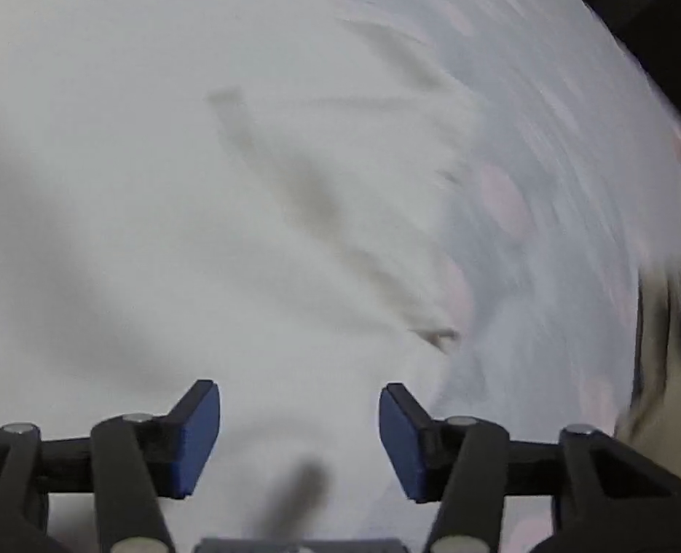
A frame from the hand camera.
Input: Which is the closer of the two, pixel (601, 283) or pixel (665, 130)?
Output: pixel (601, 283)
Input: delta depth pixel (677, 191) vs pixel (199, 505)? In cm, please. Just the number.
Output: 69.2
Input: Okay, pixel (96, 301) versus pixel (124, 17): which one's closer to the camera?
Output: pixel (96, 301)
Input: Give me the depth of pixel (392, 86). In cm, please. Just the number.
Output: 38.3
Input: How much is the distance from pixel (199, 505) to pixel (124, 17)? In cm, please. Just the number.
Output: 25.2
